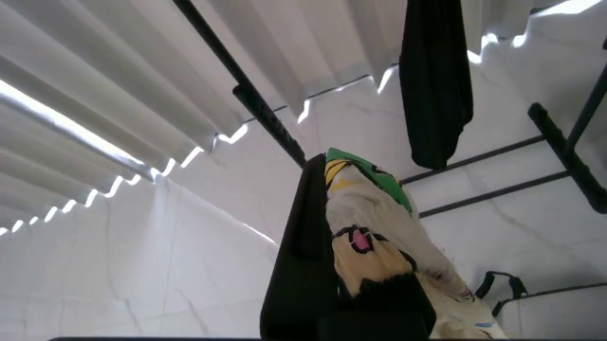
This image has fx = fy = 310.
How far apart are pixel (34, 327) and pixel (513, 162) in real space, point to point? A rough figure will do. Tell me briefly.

The direct distance between pixel (34, 327) and pixel (513, 162) works out to 2.3 meters.

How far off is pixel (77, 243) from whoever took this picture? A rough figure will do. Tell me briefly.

The camera sees pixel (77, 243) at a depth of 1.7 meters.

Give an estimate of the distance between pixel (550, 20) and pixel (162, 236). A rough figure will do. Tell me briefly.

From pixel (550, 20) to pixel (162, 236) it is 1.9 meters.

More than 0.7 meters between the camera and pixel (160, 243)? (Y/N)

Y.

